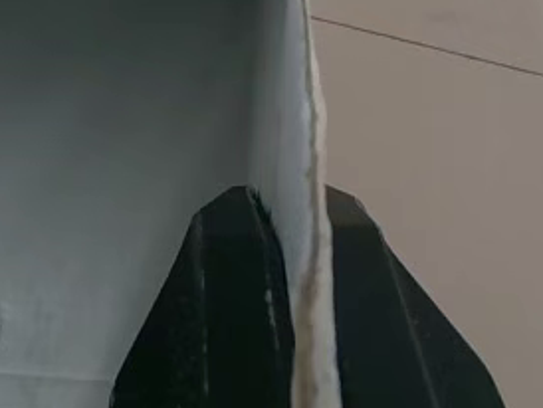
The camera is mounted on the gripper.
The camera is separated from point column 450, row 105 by 167 mm.
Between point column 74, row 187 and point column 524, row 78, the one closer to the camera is point column 74, row 187.
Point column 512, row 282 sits 143 mm from the camera.
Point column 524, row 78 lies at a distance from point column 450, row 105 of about 19 mm.
